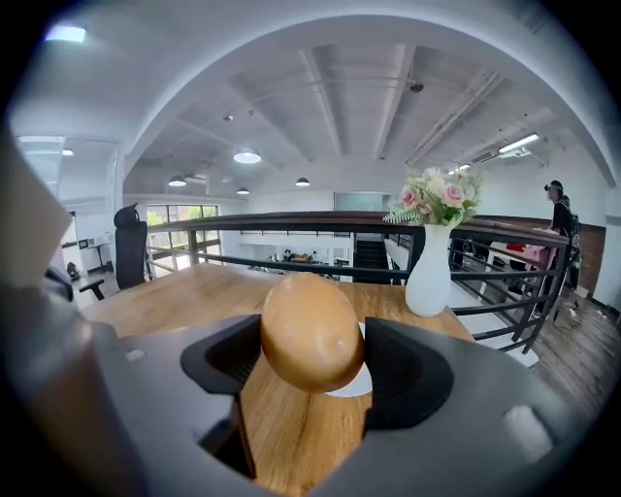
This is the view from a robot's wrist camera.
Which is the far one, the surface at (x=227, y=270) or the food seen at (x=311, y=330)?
the surface at (x=227, y=270)
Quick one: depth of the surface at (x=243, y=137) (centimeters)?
approx. 344.8 cm
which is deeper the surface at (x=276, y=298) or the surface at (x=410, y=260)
the surface at (x=410, y=260)
